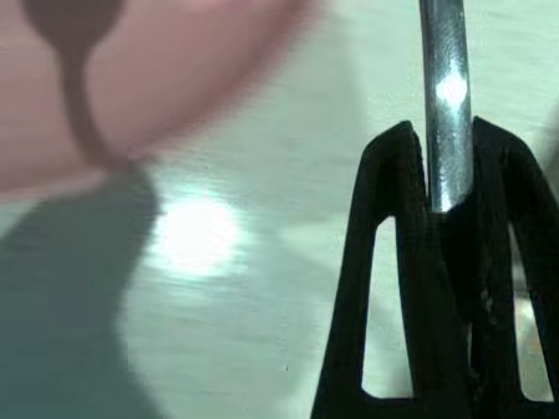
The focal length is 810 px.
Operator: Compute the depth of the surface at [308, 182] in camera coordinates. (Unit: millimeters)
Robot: 244 mm
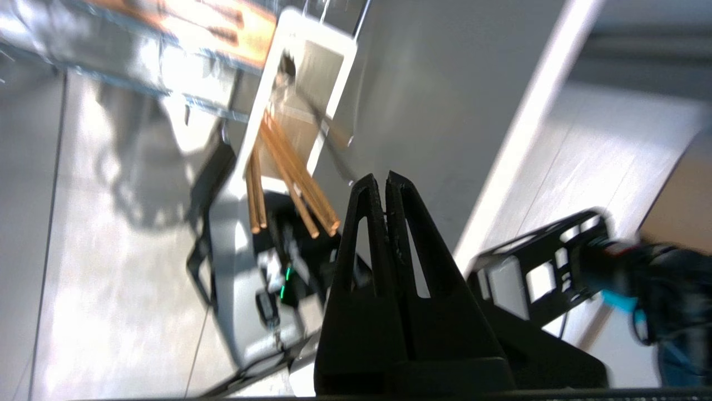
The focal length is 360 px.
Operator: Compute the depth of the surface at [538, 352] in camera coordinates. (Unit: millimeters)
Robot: 332 mm
